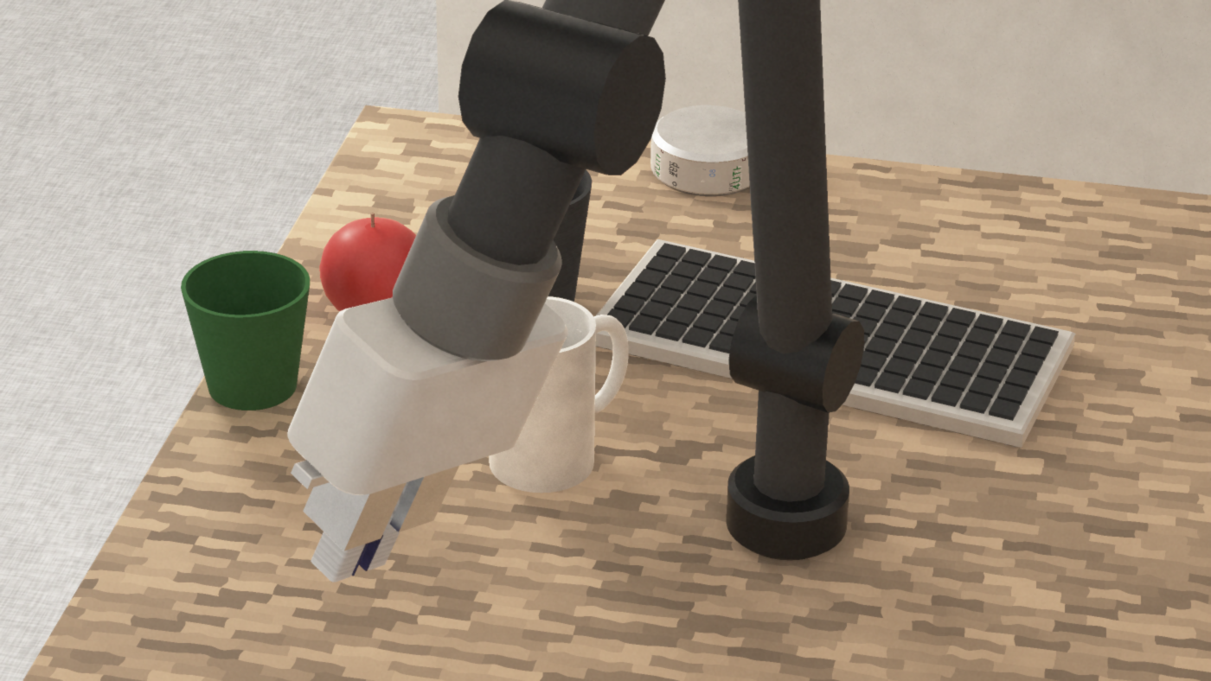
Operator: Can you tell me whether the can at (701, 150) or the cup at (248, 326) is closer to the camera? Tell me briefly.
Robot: the cup
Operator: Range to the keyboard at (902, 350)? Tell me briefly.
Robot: Close to 178 centimeters.
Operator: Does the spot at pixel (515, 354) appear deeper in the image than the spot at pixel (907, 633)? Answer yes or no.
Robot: No.
